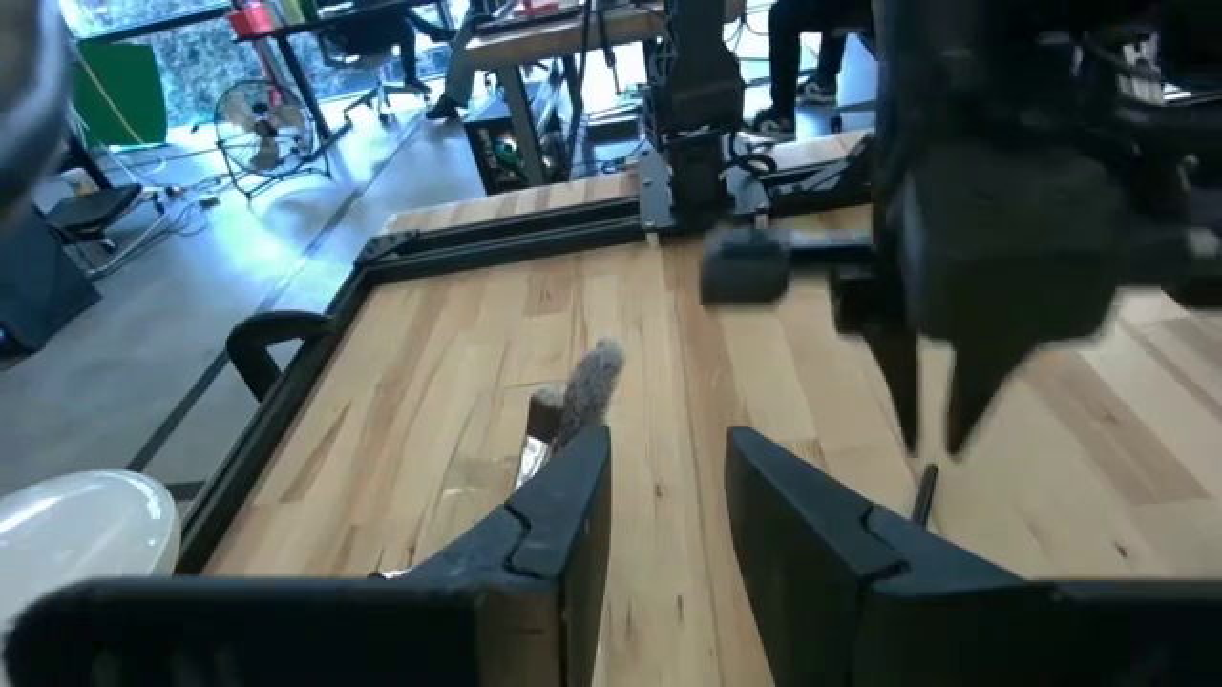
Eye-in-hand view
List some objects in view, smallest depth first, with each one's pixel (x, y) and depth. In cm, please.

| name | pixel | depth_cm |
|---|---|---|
| wooden desk | [1102, 458] | 33.3 |
| black computer tower | [487, 126] | 239.4 |
| office chair | [367, 44] | 353.0 |
| green panel | [119, 94] | 353.9 |
| metal fan | [262, 128] | 368.2 |

